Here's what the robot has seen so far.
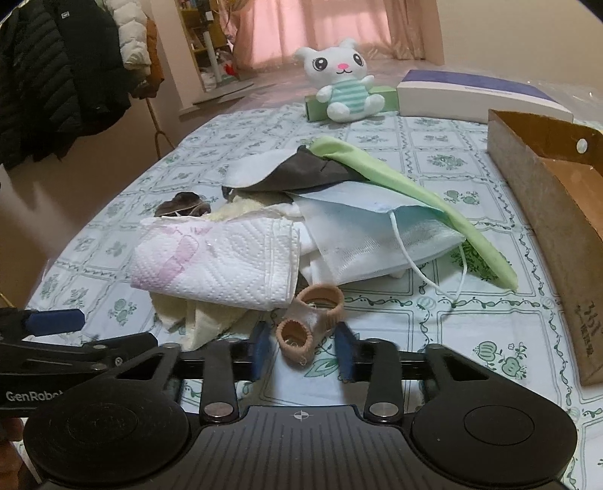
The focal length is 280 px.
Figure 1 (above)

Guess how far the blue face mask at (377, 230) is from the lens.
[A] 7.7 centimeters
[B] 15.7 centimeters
B
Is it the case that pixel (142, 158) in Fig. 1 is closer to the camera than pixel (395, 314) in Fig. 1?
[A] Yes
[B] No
B
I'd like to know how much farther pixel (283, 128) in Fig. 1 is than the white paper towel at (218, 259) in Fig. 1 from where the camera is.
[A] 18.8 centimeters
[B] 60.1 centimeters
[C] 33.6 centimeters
C
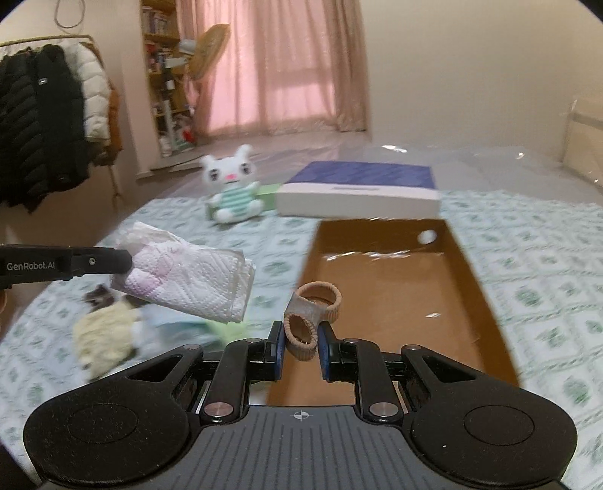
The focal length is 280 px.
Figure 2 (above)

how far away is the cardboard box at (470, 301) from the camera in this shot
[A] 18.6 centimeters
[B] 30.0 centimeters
B
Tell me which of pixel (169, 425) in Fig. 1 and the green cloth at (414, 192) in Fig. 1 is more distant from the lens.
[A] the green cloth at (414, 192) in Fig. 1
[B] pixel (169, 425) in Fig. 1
A
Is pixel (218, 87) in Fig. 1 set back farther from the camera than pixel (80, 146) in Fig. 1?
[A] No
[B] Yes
B
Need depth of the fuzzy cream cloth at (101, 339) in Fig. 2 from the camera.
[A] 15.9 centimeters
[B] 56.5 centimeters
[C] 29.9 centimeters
C
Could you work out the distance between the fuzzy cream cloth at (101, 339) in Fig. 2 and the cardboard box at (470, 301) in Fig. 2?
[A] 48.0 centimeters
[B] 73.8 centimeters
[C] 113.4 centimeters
A
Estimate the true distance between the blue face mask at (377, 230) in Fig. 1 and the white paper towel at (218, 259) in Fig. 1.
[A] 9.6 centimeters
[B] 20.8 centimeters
A
